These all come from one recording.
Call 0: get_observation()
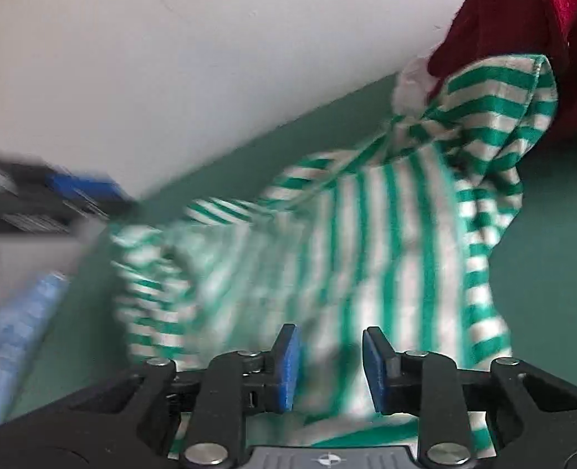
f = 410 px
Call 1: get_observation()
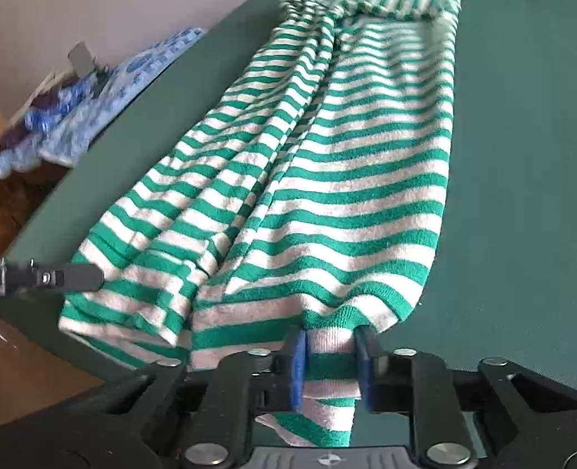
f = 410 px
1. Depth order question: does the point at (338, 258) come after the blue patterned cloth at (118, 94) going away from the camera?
Nope.
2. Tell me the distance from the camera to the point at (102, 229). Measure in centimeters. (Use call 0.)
55.8
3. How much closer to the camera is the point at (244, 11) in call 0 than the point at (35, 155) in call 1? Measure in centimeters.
28.3
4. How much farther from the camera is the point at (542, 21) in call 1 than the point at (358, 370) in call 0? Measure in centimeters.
12.8
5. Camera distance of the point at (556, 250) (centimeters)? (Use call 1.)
14.5
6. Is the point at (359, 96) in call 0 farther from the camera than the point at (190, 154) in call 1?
Yep.
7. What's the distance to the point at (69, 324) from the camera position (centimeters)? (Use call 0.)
39.4
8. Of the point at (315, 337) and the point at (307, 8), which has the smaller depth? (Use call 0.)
point at (315, 337)
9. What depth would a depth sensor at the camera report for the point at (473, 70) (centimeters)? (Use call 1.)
26.1
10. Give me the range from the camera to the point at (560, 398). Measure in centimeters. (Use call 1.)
6.3
